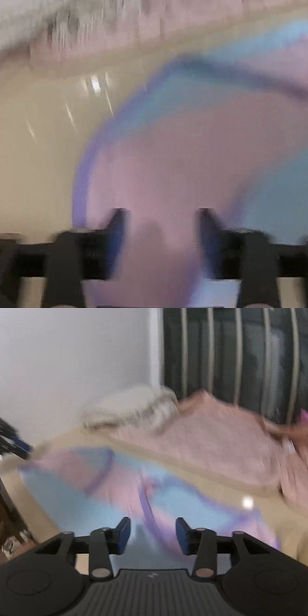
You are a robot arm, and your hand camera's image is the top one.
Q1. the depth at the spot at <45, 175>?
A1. The spot at <45, 175> sits about 26.6cm away.

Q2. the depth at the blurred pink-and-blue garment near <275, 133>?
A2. The blurred pink-and-blue garment near <275, 133> sits about 26.6cm away.

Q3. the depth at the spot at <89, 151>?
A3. The spot at <89, 151> sits about 27.7cm away.

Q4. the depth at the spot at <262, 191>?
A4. The spot at <262, 191> sits about 23.3cm away.

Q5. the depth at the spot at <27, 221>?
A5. The spot at <27, 221> sits about 24.0cm away.

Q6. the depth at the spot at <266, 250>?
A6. The spot at <266, 250> sits about 8.8cm away.

